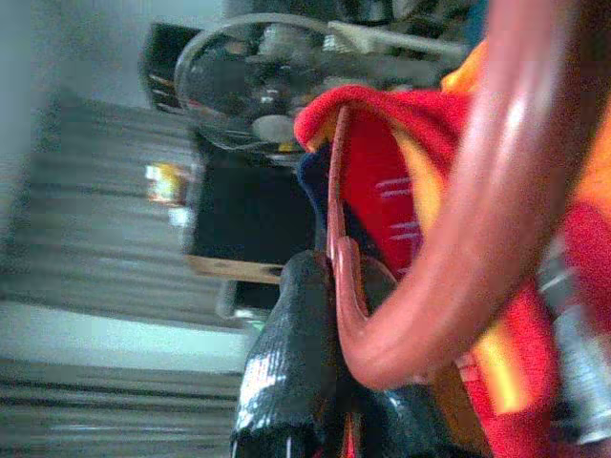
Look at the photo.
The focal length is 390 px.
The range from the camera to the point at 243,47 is 0.813 meters.
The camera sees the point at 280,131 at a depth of 0.882 meters.
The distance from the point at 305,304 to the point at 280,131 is 0.851 meters.
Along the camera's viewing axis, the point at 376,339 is 0.060 meters out.
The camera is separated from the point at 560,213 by 0.046 meters.
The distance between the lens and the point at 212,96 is 0.874 meters.
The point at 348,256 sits 0.080 meters from the camera.
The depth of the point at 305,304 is 0.067 meters.
